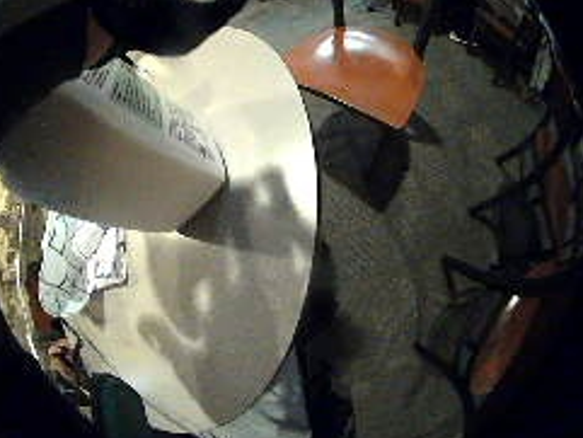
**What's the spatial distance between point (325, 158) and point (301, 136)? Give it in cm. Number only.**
82.1

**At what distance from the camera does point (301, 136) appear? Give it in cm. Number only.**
11.4

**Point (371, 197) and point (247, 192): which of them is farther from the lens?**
point (371, 197)

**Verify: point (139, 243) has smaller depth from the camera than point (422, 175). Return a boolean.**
True

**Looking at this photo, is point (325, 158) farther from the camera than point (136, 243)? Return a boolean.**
True

